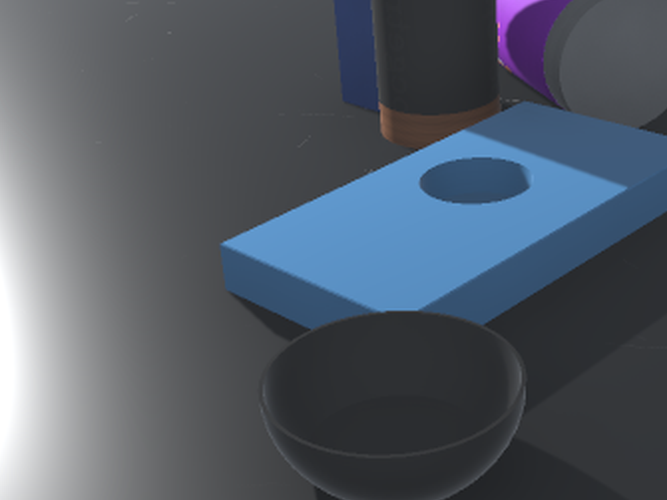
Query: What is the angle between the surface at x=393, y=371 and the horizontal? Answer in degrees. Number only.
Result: 56
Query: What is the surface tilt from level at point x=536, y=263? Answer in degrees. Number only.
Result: 90
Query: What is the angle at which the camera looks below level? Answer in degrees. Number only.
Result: 27
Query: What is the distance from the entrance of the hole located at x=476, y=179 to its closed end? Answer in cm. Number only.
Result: 1.4
